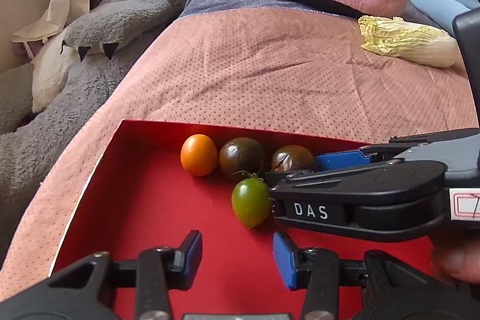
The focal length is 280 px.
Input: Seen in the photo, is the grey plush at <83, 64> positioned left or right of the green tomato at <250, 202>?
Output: Left.
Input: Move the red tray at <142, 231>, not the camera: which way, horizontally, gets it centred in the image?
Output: Right.
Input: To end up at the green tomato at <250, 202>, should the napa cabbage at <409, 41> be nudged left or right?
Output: Left.
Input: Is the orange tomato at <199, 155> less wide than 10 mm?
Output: No.
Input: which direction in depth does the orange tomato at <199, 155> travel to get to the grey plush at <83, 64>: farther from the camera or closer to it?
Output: Farther.
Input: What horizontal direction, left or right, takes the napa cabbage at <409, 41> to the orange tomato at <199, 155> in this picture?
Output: Left.
